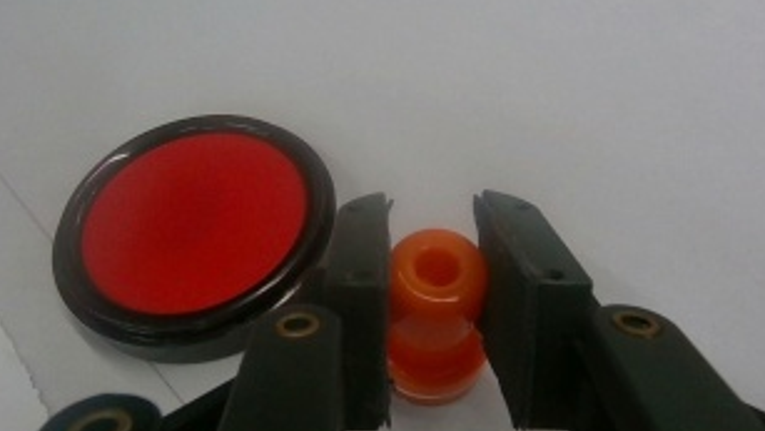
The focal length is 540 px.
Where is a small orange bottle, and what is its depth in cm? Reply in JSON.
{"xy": [434, 352], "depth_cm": 9.4}
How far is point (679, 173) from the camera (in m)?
0.148
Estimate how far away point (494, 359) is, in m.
0.088
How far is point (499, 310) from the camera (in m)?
0.085
